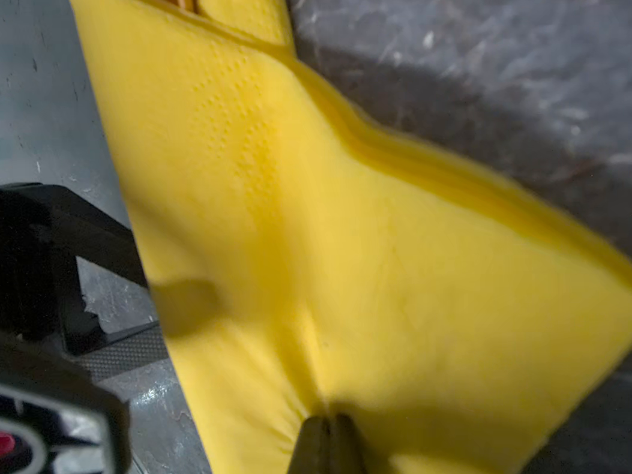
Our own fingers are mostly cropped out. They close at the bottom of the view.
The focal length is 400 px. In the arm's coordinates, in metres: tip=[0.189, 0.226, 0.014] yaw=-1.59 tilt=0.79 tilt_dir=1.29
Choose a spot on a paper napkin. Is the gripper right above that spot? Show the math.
Paper napkin: pixel (325, 219)
Where the gripper would land: (341, 430)
Offset right in the picture ≈ 0.005 m, ignoring height (the point only appears left of the landing spot because of the viewpoint)
Offset up in the picture ≈ 0.053 m
Picture right, in the arm's axes = (cos(yaw), sin(yaw)) = (cos(-1.59), sin(-1.59)) = (-0.019, -1.000)
Picture up, in the arm's axes = (-sin(yaw), cos(yaw)) = (1.000, -0.019)
Move = offset right · picture right + offset up · picture up = 0.005 · (-0.019, -1.000) + 0.053 · (1.000, -0.019) = (0.053, -0.006) m
Target = tip + move = (0.189, 0.226) + (0.053, -0.006) = (0.242, 0.220) m
Distance to move = √(0.053² + (-0.006)²) = 0.053 m
Lined up (within 0.02 m)? 0.053 ≥ 0.02, so no
